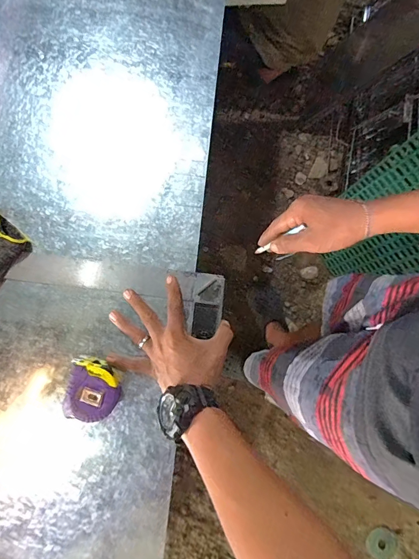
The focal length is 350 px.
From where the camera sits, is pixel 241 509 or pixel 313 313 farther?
pixel 313 313

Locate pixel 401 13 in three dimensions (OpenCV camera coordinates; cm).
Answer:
(75.8, -105.8, 134.3)

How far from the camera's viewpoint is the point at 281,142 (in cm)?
140.2

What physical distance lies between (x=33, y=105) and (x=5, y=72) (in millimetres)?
82

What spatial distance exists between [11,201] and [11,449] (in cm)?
35.5

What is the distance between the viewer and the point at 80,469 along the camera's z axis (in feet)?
1.614

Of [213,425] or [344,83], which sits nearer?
[213,425]

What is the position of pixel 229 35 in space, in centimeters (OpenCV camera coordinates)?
(6.5, -80.5, 107.8)

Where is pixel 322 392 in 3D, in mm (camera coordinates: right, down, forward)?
(181, 179, 604)

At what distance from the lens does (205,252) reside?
130.9 cm

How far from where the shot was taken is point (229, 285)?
1.309 meters

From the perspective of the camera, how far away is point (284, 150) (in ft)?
4.591

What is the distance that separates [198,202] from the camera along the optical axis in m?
0.536

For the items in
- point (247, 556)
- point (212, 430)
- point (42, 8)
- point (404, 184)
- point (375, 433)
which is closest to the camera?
point (247, 556)

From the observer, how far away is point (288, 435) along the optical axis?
1281mm

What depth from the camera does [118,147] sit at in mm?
537

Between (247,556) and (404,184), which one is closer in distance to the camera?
(247,556)

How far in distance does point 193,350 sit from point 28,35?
1.955ft

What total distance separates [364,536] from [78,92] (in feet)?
5.055

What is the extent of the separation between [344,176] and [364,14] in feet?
2.287

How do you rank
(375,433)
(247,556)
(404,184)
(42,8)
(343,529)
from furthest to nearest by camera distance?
(343,529) > (404,184) > (42,8) > (375,433) > (247,556)

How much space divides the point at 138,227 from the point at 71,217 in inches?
4.13

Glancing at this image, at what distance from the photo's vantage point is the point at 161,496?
1.642 ft
